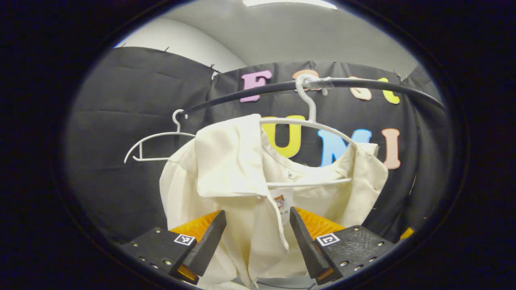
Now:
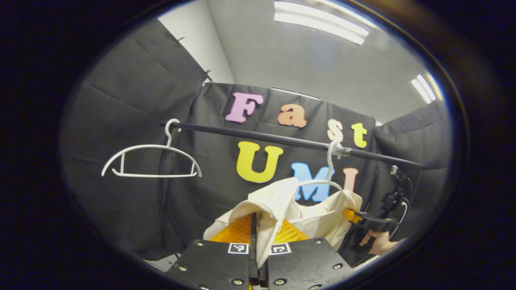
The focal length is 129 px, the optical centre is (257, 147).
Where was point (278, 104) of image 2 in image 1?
[288, 73]
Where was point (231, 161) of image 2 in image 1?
hidden
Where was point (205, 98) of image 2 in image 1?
[216, 89]
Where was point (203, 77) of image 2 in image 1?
[210, 72]
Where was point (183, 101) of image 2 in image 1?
[196, 96]
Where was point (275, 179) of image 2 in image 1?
[303, 151]
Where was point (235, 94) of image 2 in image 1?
[243, 76]
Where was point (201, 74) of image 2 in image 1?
[206, 69]
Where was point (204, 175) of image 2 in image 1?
hidden
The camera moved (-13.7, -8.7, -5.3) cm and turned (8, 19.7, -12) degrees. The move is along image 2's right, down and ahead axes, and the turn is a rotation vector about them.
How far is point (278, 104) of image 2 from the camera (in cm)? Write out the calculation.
Same point in image 1: (288, 73)
Lens distortion: too large to triangulate
Depth by eye ≈ 109.9 cm
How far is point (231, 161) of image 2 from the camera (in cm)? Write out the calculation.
Same point in image 1: hidden, so can't triangulate
Depth by eye ≈ 88.2 cm
